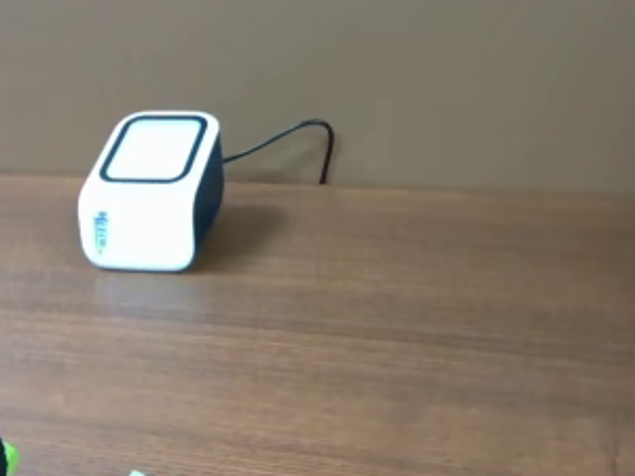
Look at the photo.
How far away from the viewer does point (87,104) sit? In cm, please. Answer in a sentence. I'd estimate 66.0 cm.
I'd like to know the distance between point (89,89) and point (614,238). In cm, please. Tell me briefly. Just about 48.5 cm.
Which is closer to where the photo was taken from, point (614,238) or point (159,394)? Answer in a sentence. That would be point (159,394).
Which is more close to camera, point (437,161) or point (187,354)? Answer in a sentence. That's point (187,354).
For this image, is the camera closer to point (367,403) or not, when compared with point (89,89)? Reply YES or NO. YES
Determine the distance from point (437,161) to point (87,104). In cm, please. Tell me briefly. Just about 33.7 cm.
